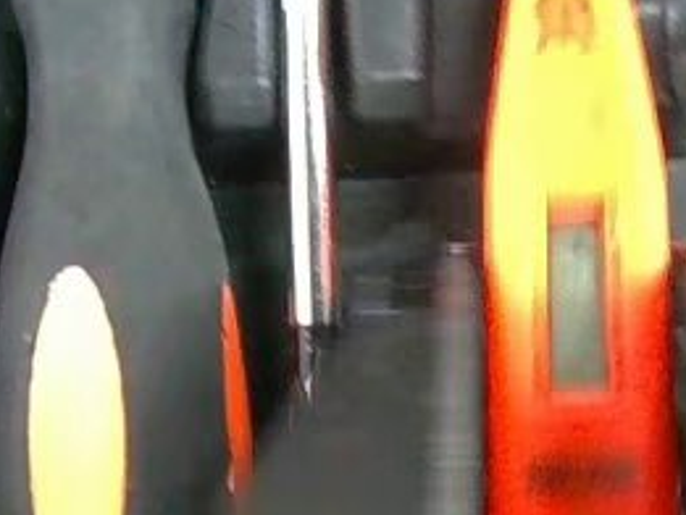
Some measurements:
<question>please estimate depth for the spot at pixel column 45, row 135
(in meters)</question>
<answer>Around 0.108 m.</answer>
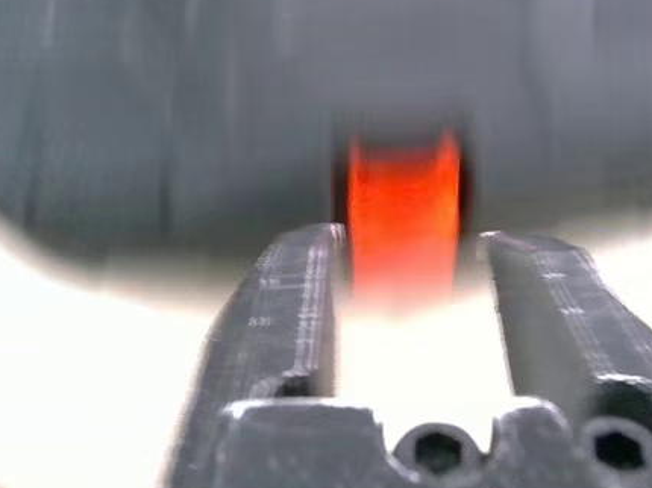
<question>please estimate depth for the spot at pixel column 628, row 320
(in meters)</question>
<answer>Around 0.069 m.</answer>
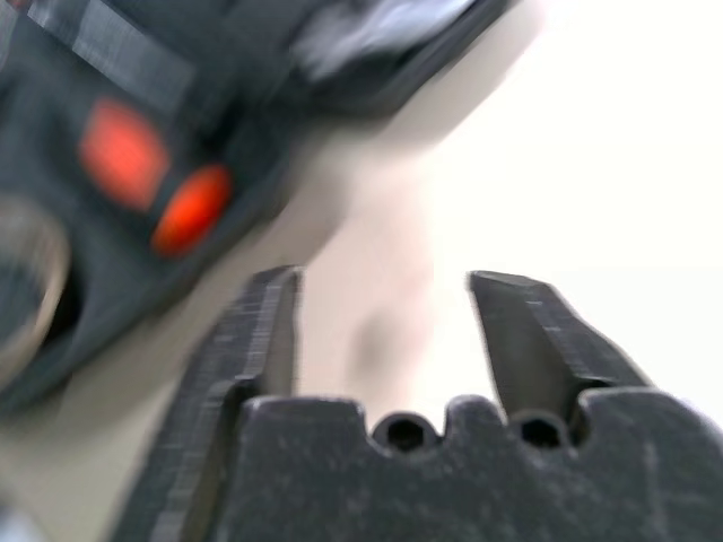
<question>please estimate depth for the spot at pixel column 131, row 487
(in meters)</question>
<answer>Around 0.057 m.</answer>
